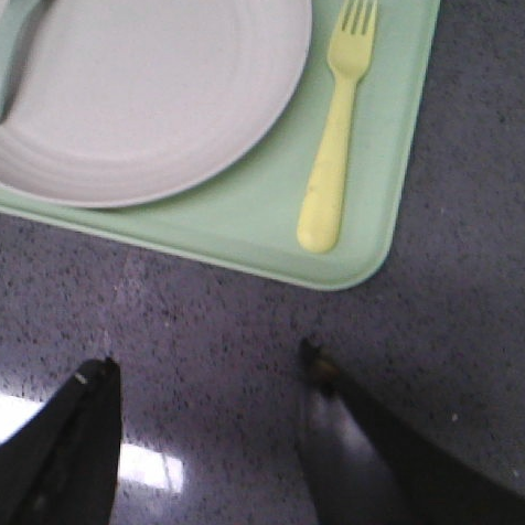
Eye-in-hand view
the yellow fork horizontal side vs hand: Right
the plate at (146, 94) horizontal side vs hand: Left
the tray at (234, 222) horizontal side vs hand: Right
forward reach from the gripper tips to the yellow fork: 25.0cm
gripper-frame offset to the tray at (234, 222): Right: 1.7cm; down: 2.1cm; forward: 18.8cm
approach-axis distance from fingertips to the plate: 22.9cm
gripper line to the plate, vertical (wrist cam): Up: 4.3cm
